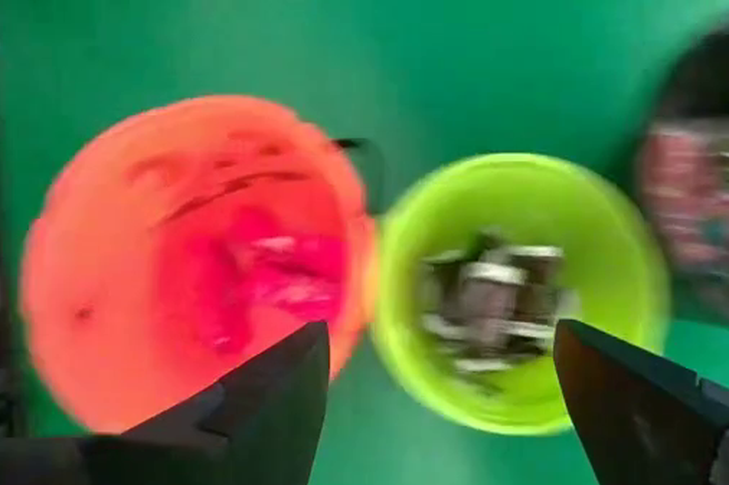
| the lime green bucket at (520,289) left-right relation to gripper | right |
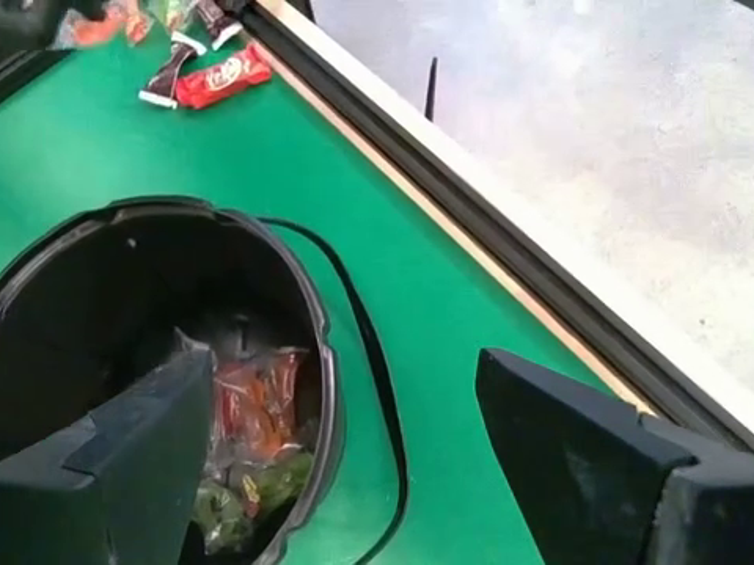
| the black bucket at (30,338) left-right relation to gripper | left |
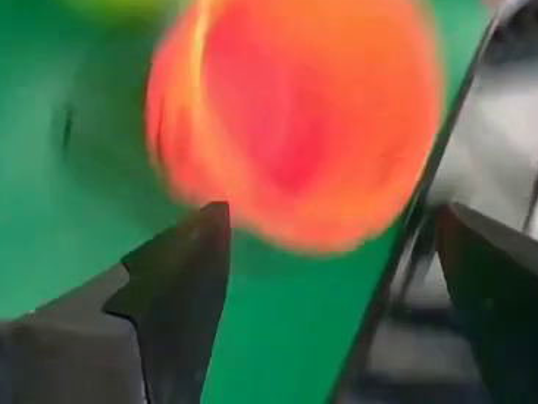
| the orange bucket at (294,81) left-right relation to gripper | left |
